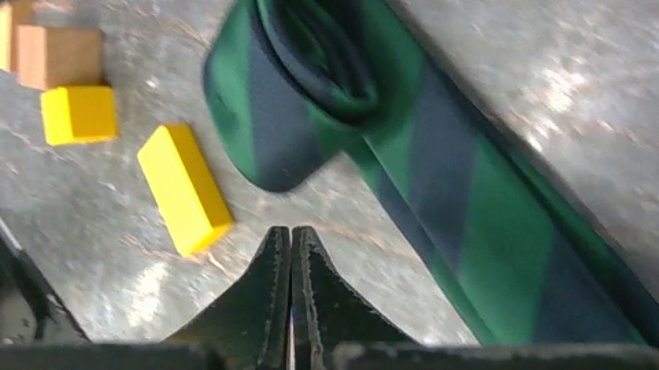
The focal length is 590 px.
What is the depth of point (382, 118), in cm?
17.3
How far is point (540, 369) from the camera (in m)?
0.033
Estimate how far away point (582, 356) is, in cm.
3.3
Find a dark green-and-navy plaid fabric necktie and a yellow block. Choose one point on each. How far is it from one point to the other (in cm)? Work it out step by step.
Dark green-and-navy plaid fabric necktie: at (328, 85), depth ≈ 15.7 cm
Yellow block: at (193, 210), depth ≈ 23.8 cm
Gap across the image ≈ 6.3 cm
Depth gap = 23.8 − 15.7 = 8.1 cm
Total distance = √(gap across the image² + depth gap²) = √(6.3² + 8.1²) = 10.3 cm
